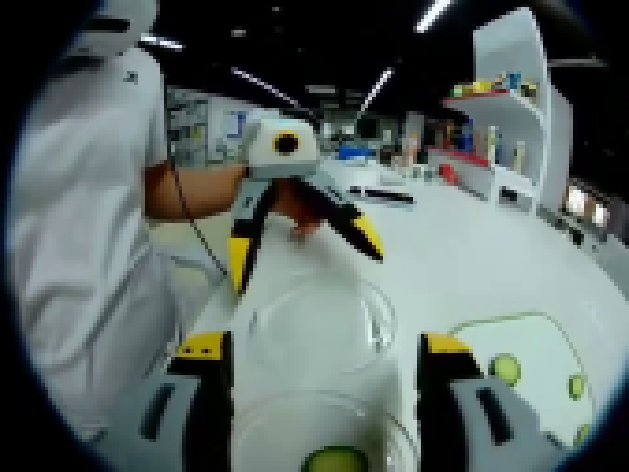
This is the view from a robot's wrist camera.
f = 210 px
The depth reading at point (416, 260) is 25cm.
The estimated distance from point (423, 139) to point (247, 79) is 515cm.
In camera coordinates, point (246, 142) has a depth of 19cm.
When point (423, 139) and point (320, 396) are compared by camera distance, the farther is point (423, 139).
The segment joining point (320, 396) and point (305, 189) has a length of 19cm.
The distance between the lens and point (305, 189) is 22cm.
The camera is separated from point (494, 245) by 30cm.
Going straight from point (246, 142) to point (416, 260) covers 24cm.
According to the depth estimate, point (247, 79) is 387cm from the camera.
